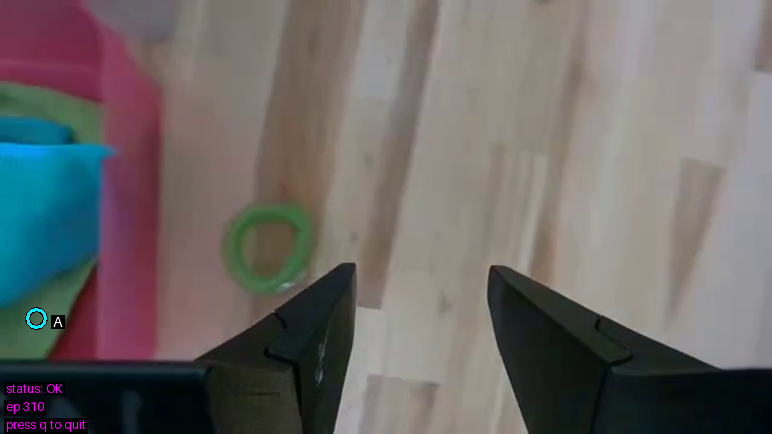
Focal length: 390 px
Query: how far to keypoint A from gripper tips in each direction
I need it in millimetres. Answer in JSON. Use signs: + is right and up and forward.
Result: {"right_mm": -185, "up_mm": -56, "forward_mm": 67}
